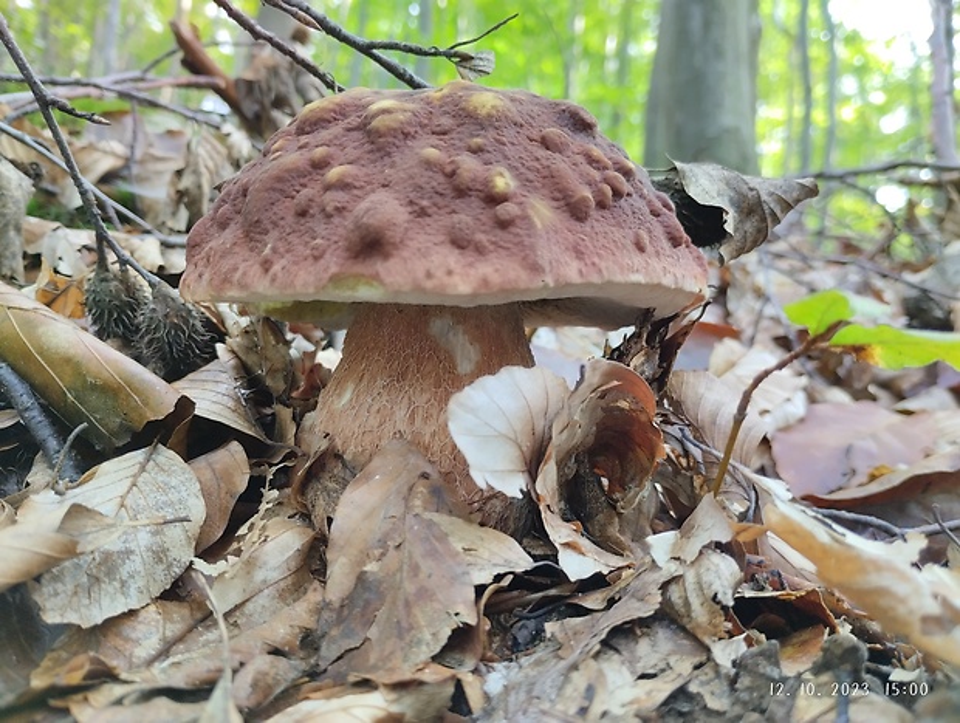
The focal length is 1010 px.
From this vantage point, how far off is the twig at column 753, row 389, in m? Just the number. 0.209
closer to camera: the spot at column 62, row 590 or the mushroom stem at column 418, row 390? spot at column 62, row 590
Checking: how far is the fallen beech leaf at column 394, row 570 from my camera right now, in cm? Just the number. 20.1
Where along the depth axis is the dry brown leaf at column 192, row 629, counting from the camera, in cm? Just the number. 20.1
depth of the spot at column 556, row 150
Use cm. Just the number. 22.8
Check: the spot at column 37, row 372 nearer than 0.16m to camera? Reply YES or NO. NO.
